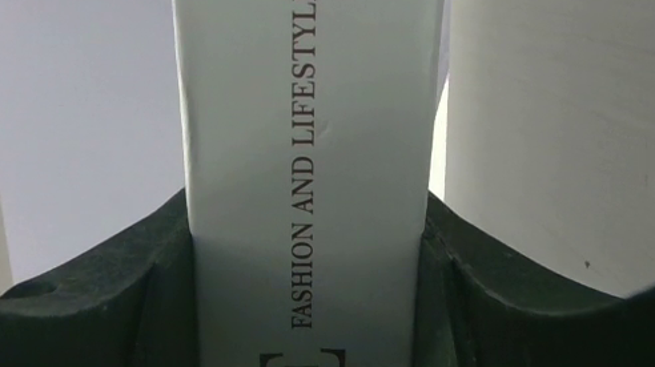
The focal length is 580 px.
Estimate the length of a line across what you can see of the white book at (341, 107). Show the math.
Real size ≈ 4.0 cm
Edges: (183, 107), (434, 107)
Size in pixels = 434 - 183 = 251 px
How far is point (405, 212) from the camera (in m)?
0.096
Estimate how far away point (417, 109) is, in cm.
9.2
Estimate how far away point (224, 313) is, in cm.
9.9
